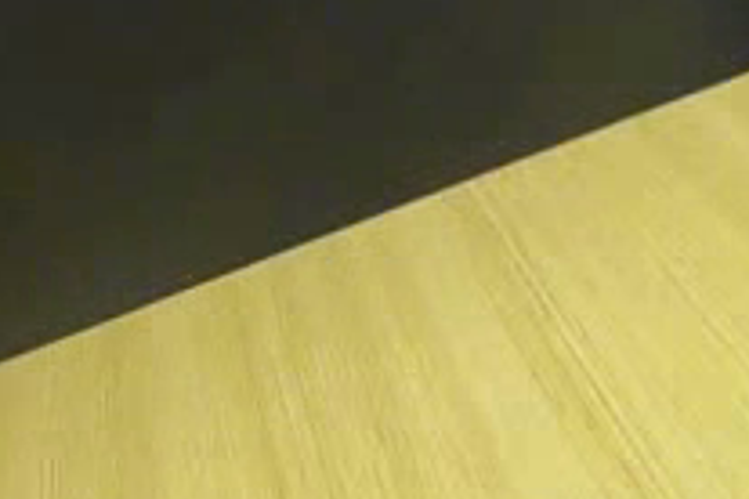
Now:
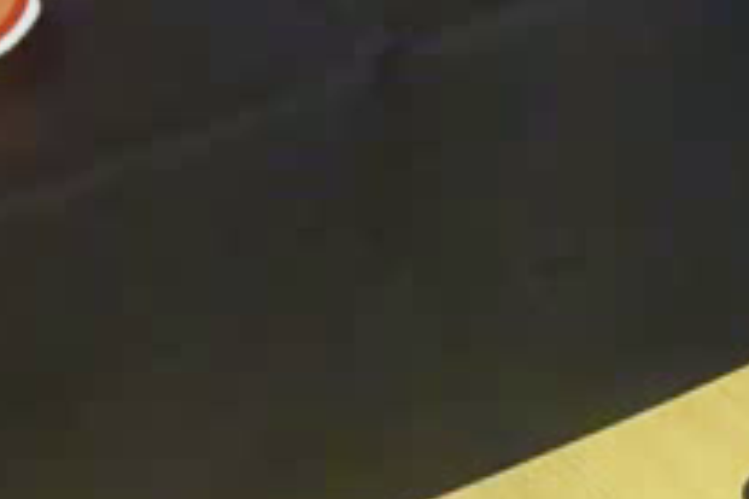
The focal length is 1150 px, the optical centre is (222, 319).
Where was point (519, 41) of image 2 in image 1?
out of view
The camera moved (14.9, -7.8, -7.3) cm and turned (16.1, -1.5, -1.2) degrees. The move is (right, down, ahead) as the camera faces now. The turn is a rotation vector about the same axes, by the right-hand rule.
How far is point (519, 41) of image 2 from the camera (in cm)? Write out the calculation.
Match in image 1: out of view, so can't triangulate
Depth by eye ≈ 54.2 cm
